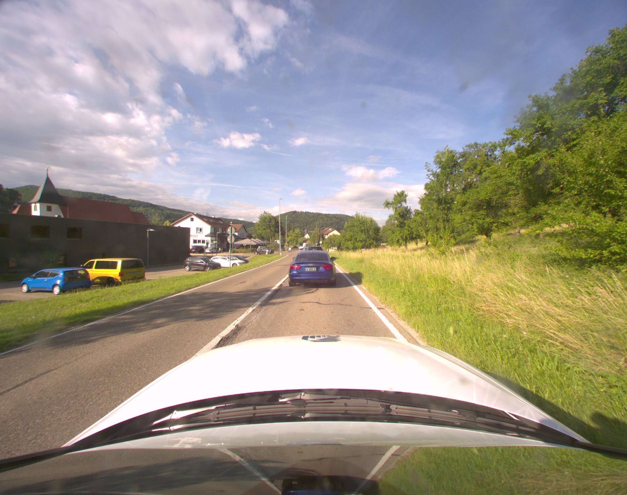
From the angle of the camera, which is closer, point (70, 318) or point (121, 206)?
point (70, 318)

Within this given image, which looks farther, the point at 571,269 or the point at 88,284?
the point at 88,284

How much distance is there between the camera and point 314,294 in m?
7.75

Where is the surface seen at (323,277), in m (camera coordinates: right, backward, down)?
(0.18, -8.13, 1.09)

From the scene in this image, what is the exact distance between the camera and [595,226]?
5.05m

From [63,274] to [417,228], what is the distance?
107 ft

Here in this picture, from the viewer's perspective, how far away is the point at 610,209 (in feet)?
18.7

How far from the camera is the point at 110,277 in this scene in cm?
1589

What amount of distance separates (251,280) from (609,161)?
37.6 feet

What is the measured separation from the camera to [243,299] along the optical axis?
271 inches

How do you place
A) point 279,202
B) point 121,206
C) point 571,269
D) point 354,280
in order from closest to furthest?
point 571,269, point 354,280, point 279,202, point 121,206

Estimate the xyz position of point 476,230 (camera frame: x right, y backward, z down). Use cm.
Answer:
(1366, -2025, -136)

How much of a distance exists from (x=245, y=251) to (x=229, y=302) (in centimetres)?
5628

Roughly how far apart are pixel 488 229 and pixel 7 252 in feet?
138

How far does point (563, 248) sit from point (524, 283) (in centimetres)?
230

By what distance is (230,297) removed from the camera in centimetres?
719

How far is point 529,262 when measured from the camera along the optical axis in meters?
7.30

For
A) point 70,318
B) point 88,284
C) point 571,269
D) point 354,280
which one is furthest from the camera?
point 88,284

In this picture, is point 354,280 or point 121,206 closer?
point 354,280

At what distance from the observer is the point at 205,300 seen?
6771mm

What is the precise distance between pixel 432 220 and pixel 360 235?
22.4 meters

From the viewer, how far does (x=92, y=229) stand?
25.9m

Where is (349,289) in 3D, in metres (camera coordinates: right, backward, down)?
(1.14, -8.31, 1.50)
